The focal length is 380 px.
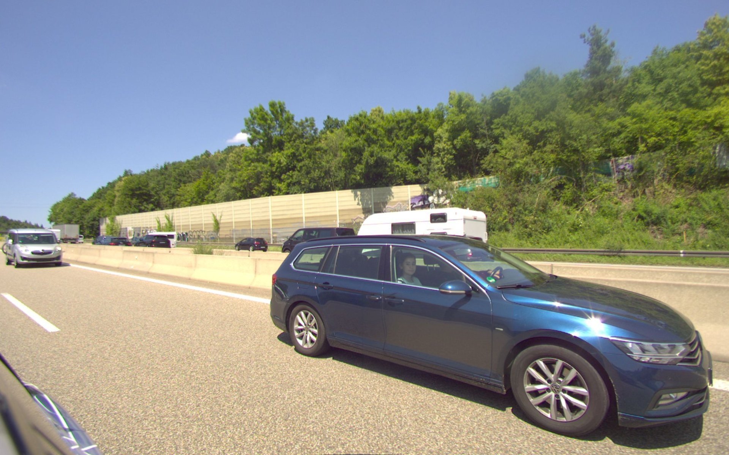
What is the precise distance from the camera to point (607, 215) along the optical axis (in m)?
28.5

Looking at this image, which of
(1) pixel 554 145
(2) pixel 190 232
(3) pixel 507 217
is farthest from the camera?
(2) pixel 190 232

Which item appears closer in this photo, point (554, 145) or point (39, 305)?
point (39, 305)

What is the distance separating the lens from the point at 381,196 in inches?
1636

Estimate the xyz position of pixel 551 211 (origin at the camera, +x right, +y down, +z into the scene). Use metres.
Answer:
(15.58, -1.18, 30.69)

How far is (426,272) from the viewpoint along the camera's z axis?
5.24 m

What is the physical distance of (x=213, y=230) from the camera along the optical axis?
52.3 m

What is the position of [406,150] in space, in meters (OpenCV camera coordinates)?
(5.49, -8.50, 43.82)

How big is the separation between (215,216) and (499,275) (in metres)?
52.1

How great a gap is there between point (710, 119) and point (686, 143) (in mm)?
2091

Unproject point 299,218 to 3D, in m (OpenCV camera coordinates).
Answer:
(-6.84, -0.80, 43.29)

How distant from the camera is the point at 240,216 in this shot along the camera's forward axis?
48.1 metres

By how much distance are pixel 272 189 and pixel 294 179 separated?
6.14m

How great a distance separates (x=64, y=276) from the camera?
14.3m

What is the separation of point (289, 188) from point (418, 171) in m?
15.4

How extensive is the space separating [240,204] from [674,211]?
4272 centimetres

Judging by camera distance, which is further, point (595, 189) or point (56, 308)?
point (595, 189)

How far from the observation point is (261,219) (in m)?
45.2

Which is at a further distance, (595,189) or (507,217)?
(595,189)

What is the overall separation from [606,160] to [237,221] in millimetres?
40096

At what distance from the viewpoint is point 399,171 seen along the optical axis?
42.4 meters

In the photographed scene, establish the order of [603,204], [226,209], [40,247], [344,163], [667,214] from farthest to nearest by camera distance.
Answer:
[226,209] > [344,163] > [603,204] > [667,214] > [40,247]

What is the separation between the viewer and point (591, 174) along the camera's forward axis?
30493 millimetres
